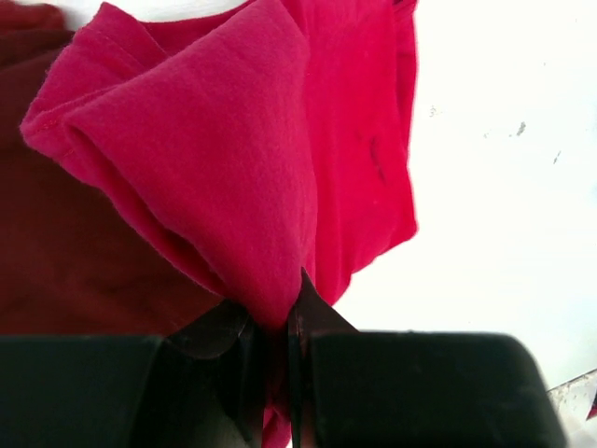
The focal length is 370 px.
How far away from the viewer does the surface at 521,203 sit?
(A) 148.8cm
(B) 17.7cm
(C) 36.0cm
(D) 73.1cm

(C)

How far away from the viewer does the surface at 437,54 sit?
(A) 10.6cm
(B) 17.0cm
(C) 27.3cm
(D) 43.9cm

(C)

How far away from the viewer does the surface at 447,28 sit?
(A) 15.3cm
(B) 81.6cm
(C) 46.7cm
(D) 26.7cm

(D)

How far away from the viewer does the surface at 43,286 sit?
(A) 21.2cm
(B) 9.9cm
(C) 4.6cm

(A)

How far away from the viewer does the surface at 361,20 sit?
(A) 2.7cm
(B) 5.5cm
(C) 11.1cm
(D) 22.6cm

(D)

